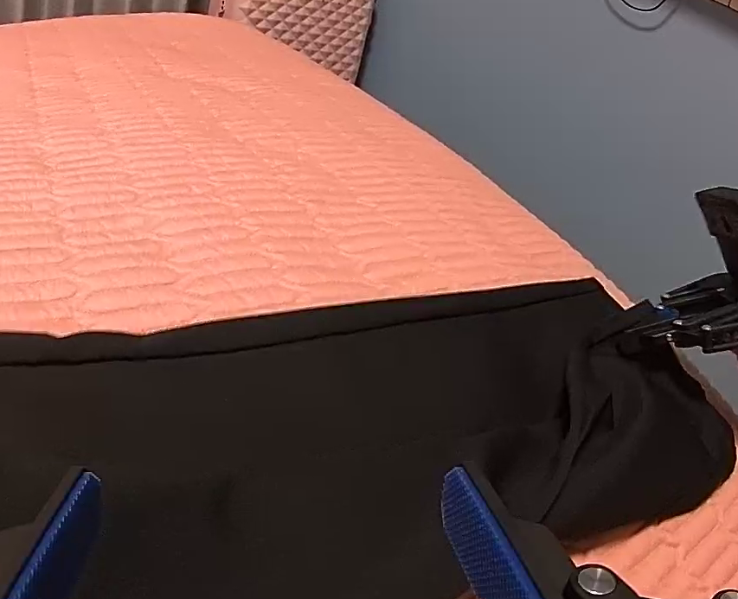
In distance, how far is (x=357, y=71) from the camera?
1.502 m

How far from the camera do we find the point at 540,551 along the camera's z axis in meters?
0.088

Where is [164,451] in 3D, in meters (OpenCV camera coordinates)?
(-0.095, 0.072, 0.233)

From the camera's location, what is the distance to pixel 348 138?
60.3cm

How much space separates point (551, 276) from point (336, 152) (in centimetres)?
25.5

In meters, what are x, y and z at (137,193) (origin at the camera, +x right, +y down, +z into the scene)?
(-0.183, -0.089, 0.400)

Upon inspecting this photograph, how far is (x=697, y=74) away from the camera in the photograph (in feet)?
2.596

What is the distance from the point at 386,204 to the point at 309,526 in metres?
0.326

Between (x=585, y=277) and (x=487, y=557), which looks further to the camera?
(x=585, y=277)

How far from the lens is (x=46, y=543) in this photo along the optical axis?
77 mm

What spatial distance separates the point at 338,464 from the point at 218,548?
2.93 inches

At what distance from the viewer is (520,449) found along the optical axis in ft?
0.937

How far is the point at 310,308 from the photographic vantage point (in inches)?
13.25

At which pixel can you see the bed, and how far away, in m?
(117, 160), 0.438 m

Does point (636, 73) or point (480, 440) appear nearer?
point (480, 440)

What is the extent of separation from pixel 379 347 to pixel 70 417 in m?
0.182

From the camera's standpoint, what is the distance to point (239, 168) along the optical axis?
1.537 ft
